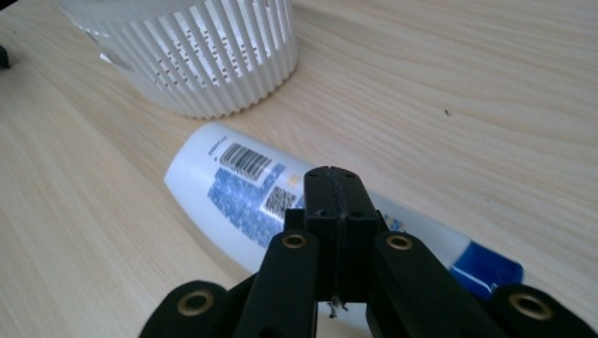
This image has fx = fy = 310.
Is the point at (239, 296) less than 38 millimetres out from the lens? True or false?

False.

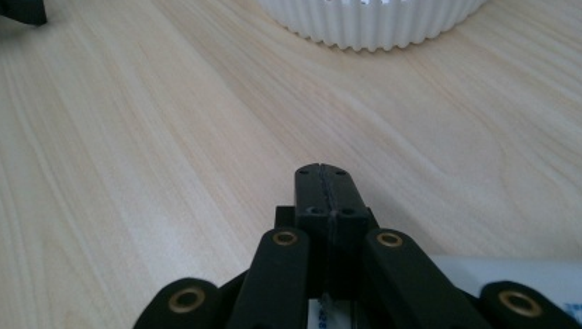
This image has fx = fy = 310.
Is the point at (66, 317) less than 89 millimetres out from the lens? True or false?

False.

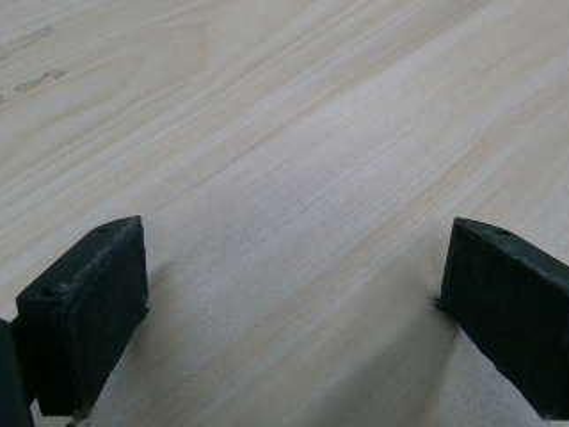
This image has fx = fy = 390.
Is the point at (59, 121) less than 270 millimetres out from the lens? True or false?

True.

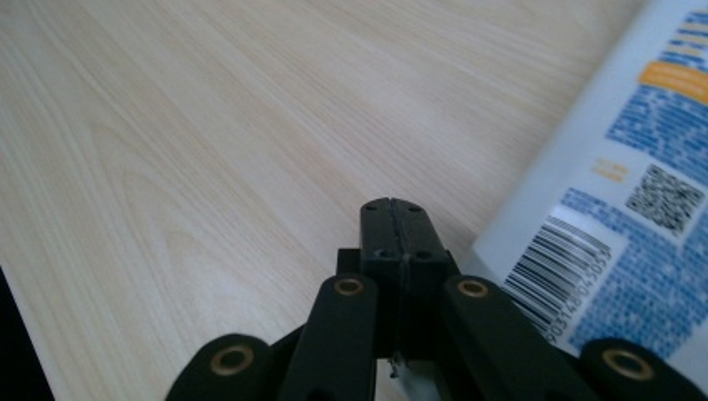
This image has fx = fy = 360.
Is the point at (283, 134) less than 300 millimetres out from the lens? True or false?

True.

